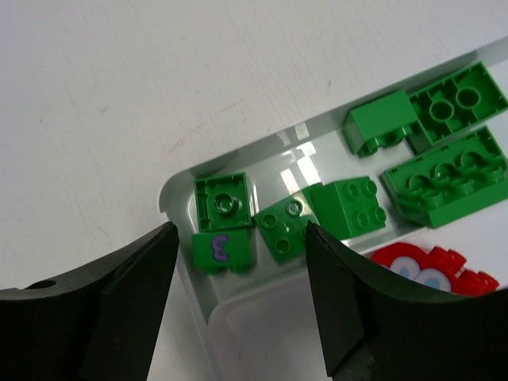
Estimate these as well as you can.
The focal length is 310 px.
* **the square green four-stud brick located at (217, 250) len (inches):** 1.3
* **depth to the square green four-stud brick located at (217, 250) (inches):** 6.8
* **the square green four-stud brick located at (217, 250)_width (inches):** 0.8
